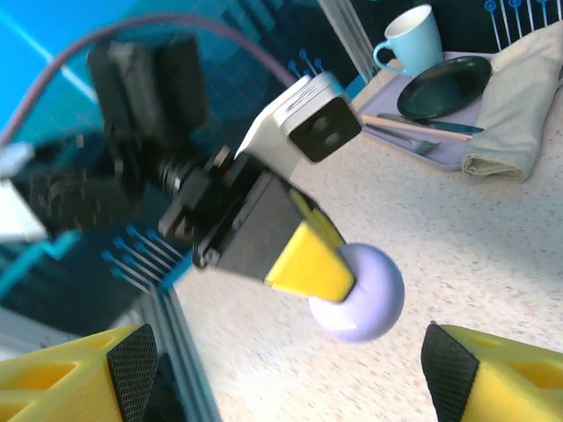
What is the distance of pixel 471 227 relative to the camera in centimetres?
40.9

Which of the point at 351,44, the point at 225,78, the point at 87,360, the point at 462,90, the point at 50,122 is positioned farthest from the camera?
the point at 351,44

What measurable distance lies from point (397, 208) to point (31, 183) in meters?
0.431

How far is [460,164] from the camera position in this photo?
0.459 metres

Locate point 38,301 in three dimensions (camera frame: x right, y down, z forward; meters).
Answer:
(-0.493, 0.175, 0.687)

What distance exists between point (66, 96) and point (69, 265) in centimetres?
32.9

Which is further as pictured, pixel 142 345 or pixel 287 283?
pixel 287 283

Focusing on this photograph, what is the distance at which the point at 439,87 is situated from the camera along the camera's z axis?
59.2 centimetres

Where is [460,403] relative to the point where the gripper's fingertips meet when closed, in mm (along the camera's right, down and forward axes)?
(37, 7, -19)

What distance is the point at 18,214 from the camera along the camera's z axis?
0.659 feet

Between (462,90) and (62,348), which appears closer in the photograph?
(62,348)

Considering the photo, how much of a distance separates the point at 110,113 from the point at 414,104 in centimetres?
52.0

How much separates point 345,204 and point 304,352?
0.245 m

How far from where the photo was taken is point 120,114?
22.4 centimetres

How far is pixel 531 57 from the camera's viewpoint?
1.536 ft

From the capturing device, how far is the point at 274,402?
0.419 metres

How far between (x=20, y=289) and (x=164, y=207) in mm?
314

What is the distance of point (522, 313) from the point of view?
322 millimetres

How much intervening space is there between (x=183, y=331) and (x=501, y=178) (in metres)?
0.550

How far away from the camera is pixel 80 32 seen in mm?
582

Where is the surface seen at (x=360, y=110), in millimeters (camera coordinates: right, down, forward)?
(159, -214, 705)

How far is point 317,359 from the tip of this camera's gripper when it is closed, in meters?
0.360

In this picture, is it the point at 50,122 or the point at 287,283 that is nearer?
the point at 287,283

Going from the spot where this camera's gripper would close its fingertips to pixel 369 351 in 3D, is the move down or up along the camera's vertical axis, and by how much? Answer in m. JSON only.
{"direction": "down", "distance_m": 0.121}

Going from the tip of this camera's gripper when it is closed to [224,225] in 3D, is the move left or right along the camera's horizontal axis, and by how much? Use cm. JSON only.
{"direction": "left", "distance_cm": 3.5}

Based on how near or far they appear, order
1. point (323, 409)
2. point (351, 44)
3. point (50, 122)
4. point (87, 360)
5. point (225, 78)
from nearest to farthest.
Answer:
point (87, 360) < point (323, 409) < point (50, 122) < point (225, 78) < point (351, 44)

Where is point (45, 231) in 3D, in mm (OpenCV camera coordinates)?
(-143, 10, 205)
